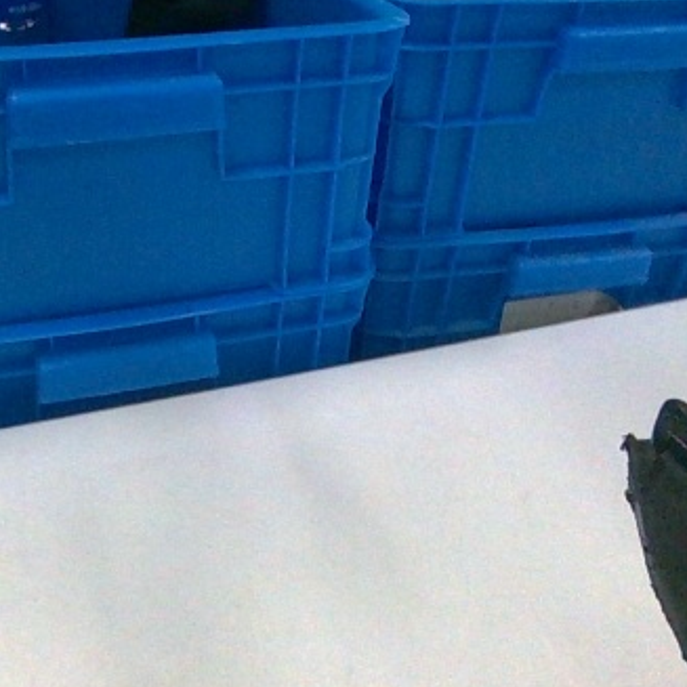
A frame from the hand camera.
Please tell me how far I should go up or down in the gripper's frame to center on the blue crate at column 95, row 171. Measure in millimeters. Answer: Down by 110 mm
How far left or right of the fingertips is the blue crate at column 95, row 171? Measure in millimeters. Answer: Left by 68 mm
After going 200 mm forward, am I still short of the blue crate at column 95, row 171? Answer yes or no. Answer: Yes
